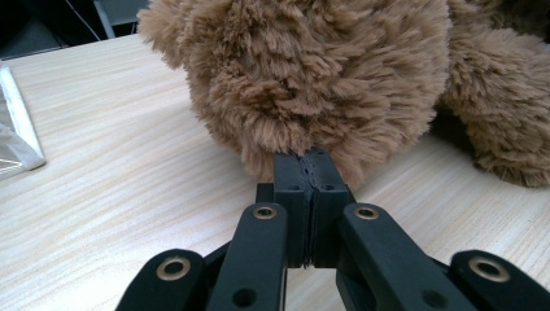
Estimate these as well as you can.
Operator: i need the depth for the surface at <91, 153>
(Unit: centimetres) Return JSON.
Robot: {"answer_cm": 19.4}
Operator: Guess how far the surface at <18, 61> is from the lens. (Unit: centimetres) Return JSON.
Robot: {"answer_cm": 32.4}
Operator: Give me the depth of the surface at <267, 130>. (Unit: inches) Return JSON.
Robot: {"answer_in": 3.8}
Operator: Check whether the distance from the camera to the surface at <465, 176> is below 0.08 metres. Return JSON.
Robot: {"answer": false}
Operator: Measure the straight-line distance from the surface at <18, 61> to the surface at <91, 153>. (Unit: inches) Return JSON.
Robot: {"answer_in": 9.4}
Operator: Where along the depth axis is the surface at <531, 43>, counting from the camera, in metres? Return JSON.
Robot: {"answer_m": 0.148}
